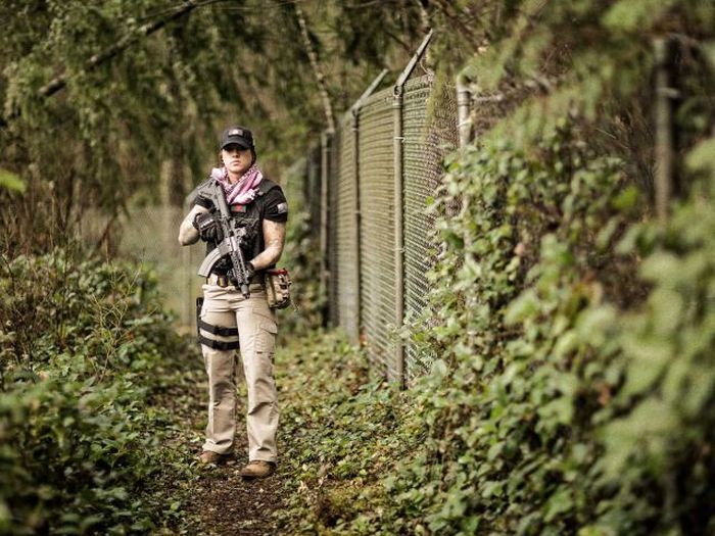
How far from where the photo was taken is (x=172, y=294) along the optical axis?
34281 millimetres

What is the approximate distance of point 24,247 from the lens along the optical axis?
16.9 meters

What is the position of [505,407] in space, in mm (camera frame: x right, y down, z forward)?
(617, 585, 8109)

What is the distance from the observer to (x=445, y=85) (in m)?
10.7

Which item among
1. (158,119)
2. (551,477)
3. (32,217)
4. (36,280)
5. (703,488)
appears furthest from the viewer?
(158,119)

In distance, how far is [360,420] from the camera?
13375 mm

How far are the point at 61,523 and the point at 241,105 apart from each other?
14.5 metres

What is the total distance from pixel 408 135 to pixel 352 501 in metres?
3.78

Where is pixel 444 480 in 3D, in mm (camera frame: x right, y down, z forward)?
(431, 1049, 9570)

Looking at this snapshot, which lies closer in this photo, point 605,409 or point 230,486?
point 605,409

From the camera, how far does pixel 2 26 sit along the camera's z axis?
19.5 meters

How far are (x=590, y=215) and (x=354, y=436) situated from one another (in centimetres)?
539

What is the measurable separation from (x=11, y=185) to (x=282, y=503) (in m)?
4.47

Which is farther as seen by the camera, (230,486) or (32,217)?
(32,217)

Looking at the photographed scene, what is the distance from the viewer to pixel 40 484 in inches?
342

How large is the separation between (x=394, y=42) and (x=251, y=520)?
11.0 m

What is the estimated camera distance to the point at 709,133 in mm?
6855

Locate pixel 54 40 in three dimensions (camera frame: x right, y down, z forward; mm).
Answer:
(-2954, -2221, 18906)

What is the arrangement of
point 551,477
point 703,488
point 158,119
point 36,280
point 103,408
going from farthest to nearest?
point 158,119, point 36,280, point 103,408, point 551,477, point 703,488

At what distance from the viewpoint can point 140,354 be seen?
16.5 metres

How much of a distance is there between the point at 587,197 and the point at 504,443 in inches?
50.4

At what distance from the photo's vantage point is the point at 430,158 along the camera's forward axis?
11.9m

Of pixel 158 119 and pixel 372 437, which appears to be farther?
pixel 158 119
